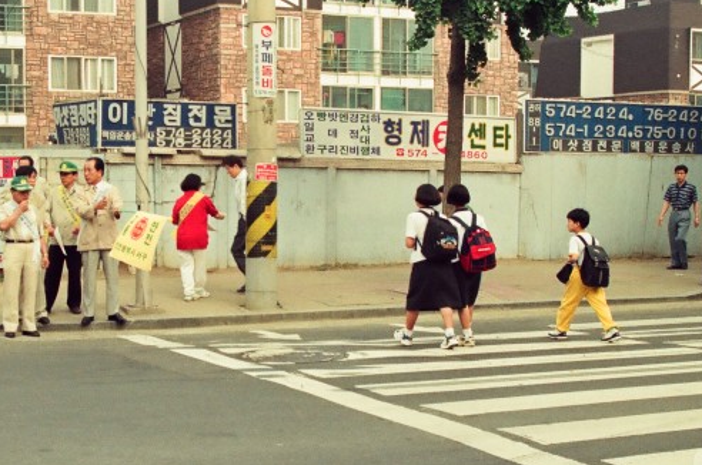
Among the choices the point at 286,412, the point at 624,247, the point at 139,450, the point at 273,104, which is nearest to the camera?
the point at 139,450

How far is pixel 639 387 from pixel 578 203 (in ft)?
44.7

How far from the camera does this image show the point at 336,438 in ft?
26.4

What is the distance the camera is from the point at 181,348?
41.3ft

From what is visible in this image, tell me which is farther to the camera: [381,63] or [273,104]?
[381,63]

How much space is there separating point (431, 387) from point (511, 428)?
1.78 m

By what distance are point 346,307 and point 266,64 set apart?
3.33 meters

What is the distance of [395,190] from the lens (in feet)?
71.1

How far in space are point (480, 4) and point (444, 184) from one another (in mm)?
3688

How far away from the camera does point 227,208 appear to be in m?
20.3

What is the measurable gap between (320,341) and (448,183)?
6577 millimetres

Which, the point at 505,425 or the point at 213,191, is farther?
the point at 213,191

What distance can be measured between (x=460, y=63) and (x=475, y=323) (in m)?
4.75

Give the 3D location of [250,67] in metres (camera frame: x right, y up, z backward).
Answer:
(-1.23, 2.00, -15.08)

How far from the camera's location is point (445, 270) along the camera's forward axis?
40.3ft

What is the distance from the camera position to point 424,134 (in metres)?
21.9

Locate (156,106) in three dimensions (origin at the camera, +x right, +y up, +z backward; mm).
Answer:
(-3672, 2381, -23229)

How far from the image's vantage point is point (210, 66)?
158 feet

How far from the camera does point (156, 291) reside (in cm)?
1736

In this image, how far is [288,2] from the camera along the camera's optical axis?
4880 centimetres

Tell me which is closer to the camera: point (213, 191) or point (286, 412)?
point (286, 412)

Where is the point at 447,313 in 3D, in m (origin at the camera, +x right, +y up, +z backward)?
(0.96, -0.81, -12.49)

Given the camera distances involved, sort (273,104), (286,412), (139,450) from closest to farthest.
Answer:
(139,450)
(286,412)
(273,104)
